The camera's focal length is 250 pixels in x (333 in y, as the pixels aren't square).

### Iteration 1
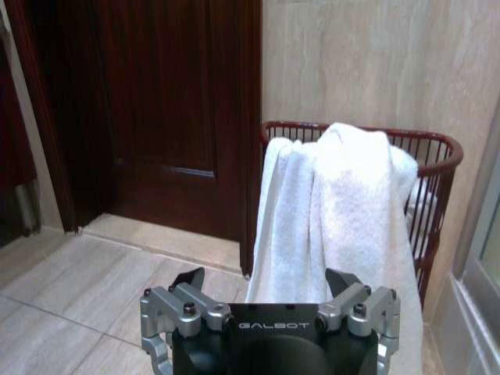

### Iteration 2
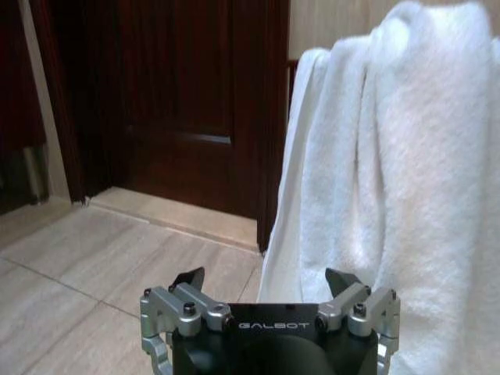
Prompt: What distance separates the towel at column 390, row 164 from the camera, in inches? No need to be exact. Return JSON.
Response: {"estimate_in": 10}

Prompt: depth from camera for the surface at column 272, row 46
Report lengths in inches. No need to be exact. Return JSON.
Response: {"estimate_in": 21}

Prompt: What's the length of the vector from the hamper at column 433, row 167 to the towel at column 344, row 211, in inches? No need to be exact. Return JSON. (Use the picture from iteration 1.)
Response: {"estimate_in": 7}

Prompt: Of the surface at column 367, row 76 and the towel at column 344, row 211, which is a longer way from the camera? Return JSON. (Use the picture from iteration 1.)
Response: {"estimate": "surface at column 367, row 76"}

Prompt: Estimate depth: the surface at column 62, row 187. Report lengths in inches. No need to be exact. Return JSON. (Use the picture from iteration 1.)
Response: {"estimate_in": 37}

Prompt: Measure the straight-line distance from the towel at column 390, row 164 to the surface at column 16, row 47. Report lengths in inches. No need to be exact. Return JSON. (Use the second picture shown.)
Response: {"estimate_in": 43}

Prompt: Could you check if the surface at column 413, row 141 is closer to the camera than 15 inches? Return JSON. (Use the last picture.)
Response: {"estimate": true}

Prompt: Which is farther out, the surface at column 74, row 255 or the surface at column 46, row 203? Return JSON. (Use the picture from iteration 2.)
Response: {"estimate": "surface at column 46, row 203"}

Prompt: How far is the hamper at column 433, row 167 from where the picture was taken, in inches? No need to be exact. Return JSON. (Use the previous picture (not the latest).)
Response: {"estimate_in": 15}

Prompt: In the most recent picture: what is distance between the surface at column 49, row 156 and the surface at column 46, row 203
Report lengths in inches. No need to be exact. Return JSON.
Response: {"estimate_in": 5}

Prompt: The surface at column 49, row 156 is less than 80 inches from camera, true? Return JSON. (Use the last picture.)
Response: {"estimate": true}

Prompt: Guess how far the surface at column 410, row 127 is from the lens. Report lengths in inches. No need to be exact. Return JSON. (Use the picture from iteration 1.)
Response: {"estimate_in": 22}

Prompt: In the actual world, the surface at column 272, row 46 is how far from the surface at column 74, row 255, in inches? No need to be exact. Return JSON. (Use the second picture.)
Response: {"estimate_in": 27}

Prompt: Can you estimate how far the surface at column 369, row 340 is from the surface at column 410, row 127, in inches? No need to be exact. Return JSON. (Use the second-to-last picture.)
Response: {"estimate_in": 21}

